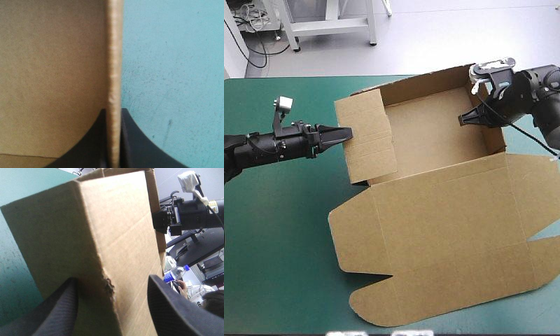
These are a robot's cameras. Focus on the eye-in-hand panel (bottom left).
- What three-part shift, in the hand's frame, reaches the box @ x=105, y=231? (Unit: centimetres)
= left: 0.5, up: 4.0 and forward: 0.5
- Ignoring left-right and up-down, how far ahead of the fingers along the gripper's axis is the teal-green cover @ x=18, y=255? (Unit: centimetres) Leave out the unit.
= 21.7
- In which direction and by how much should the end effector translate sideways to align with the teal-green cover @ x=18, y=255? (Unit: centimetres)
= left: 18.4
